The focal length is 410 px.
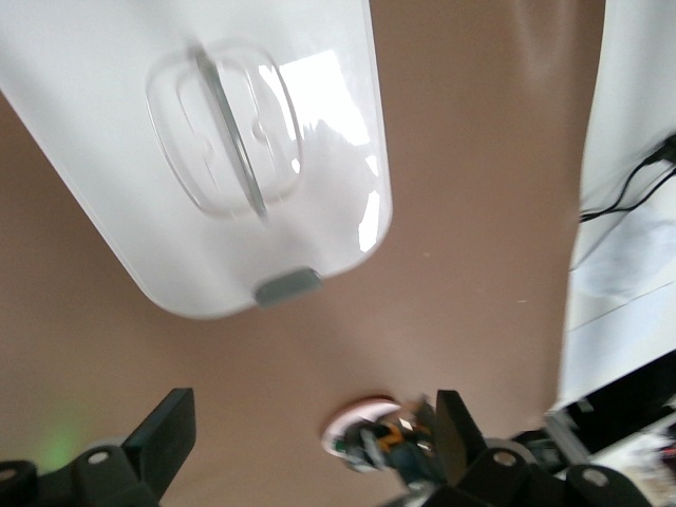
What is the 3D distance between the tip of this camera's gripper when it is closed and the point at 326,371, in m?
0.589

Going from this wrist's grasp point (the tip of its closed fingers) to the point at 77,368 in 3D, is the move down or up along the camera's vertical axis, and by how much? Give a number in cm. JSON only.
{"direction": "down", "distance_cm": 8.8}

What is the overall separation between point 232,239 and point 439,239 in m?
0.383

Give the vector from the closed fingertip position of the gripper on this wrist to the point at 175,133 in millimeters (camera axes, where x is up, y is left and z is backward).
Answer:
(149, 105, -119)

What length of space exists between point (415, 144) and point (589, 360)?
90.0 centimetres

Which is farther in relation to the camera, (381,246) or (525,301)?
(525,301)

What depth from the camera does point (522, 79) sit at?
1.710 ft

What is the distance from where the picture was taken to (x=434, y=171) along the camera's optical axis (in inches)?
22.10

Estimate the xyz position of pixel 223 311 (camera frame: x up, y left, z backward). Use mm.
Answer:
(-50, 111, -385)

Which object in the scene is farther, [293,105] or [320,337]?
[320,337]

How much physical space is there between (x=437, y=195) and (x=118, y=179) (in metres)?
0.423

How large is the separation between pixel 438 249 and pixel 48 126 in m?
0.527

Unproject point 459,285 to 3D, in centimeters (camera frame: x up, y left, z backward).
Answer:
(-4.9, -20.8, -71.9)

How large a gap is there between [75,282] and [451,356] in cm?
67.2

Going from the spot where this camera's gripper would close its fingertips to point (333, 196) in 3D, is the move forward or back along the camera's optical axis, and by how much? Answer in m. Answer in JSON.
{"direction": "forward", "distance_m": 0.191}

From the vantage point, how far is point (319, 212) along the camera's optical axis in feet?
1.179

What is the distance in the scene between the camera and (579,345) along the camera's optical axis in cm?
101.5

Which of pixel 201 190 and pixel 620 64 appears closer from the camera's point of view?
pixel 201 190

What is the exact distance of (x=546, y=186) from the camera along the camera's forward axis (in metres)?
0.649

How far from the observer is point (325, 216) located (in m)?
0.363

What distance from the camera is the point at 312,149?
0.325 metres

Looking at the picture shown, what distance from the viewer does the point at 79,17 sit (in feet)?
0.753

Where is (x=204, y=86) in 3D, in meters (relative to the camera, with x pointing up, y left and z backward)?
(0.115, 0.092, -0.272)

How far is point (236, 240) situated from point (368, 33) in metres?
0.190

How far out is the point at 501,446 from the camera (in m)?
0.114

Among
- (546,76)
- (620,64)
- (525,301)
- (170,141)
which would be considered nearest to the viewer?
(170,141)

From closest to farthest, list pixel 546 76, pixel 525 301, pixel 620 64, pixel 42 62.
pixel 42 62, pixel 546 76, pixel 620 64, pixel 525 301
